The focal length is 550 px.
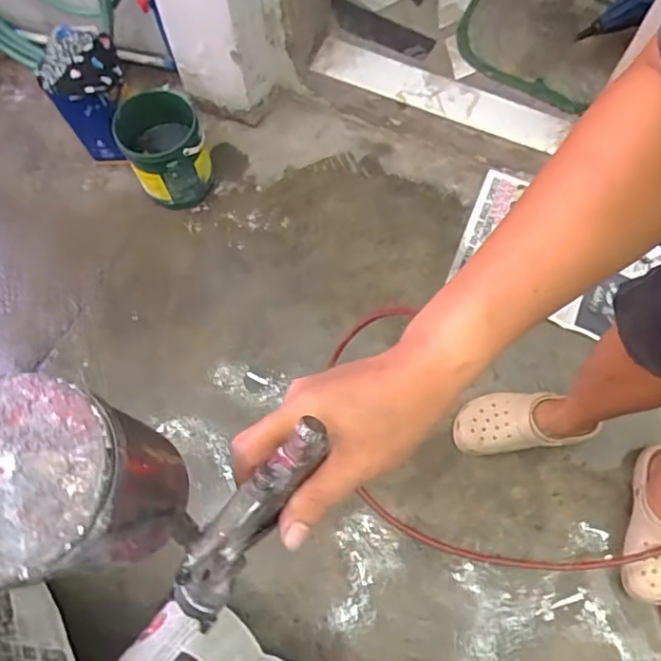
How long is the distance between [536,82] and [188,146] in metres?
0.78

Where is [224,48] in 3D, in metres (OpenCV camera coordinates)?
(-0.222, -0.591, 1.157)

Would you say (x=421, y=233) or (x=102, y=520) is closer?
(x=102, y=520)

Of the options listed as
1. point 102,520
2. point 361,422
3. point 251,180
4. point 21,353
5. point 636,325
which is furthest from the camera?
point 251,180

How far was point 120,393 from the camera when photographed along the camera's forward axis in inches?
43.44

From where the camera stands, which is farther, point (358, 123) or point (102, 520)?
point (358, 123)

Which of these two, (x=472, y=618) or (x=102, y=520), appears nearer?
(x=102, y=520)

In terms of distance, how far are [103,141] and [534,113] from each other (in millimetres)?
969

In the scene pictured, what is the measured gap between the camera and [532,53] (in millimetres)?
1244

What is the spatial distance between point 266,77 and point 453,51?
43.8 cm

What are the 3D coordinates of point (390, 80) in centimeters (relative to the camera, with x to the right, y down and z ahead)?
(13.5, -55.8, 122.9)

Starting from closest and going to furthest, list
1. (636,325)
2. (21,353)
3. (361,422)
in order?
(361,422) → (636,325) → (21,353)

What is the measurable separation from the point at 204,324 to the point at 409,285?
45.6cm

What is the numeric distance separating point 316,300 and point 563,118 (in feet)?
2.21

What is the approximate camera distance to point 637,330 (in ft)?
2.20

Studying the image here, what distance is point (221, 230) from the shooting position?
50.36 inches

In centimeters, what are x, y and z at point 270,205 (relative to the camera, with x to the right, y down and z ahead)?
(-14.1, -29.2, 128.6)

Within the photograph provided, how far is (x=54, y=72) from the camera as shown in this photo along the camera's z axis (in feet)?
3.69

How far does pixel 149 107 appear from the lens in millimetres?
1145

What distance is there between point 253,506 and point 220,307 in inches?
37.99

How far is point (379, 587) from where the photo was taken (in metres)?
1.02

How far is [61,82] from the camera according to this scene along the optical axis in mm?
1122

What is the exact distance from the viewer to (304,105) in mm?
1378
